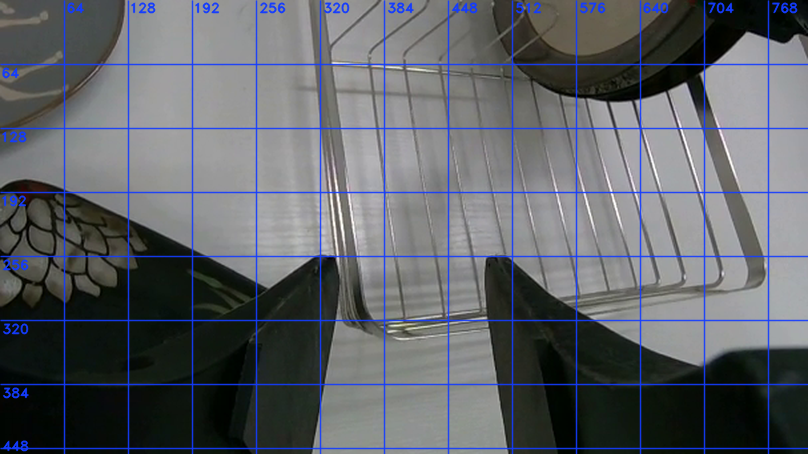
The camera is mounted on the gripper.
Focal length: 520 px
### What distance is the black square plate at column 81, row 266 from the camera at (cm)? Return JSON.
{"answer_cm": 28.8}

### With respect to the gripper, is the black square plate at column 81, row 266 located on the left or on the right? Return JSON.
{"answer": "left"}

